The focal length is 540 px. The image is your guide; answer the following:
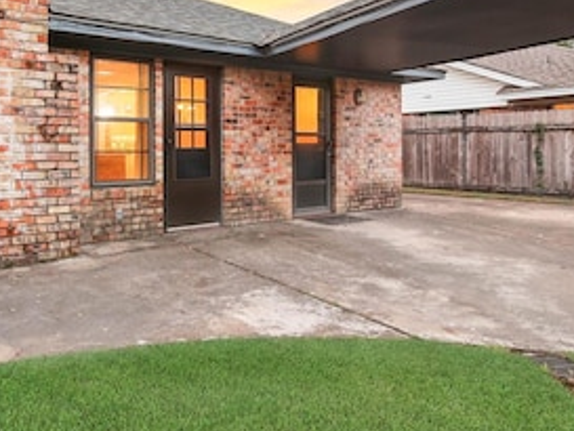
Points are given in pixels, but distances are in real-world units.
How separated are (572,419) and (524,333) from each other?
1.23m

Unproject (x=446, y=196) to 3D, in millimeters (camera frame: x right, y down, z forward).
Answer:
(3545, -487, 13178)

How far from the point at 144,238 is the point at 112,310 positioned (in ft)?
9.88

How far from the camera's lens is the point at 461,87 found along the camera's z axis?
16.9 metres

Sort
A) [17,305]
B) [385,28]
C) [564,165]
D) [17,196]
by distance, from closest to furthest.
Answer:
[17,305] → [17,196] → [385,28] → [564,165]

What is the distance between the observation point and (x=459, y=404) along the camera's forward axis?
2.48m

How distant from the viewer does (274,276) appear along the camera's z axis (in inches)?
191

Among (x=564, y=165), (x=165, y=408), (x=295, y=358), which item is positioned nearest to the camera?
(x=165, y=408)

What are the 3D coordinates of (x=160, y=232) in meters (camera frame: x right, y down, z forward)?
(-1.71, 0.21, 6.98)

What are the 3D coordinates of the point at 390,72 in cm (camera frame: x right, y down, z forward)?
(170, -252, 964)

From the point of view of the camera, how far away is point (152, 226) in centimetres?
688

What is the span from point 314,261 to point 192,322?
220cm

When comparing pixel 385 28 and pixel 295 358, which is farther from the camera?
pixel 385 28

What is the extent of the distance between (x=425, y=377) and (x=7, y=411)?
1.90 m

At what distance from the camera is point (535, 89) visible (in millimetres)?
15354

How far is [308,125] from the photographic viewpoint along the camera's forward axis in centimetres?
898

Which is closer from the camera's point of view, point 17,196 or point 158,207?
point 17,196

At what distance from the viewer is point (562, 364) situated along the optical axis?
3.15 metres

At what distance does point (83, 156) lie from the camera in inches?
243

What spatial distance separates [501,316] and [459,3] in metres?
3.05

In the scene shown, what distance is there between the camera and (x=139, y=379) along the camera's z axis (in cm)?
252

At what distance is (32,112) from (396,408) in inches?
169

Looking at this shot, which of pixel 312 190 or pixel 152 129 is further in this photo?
pixel 312 190
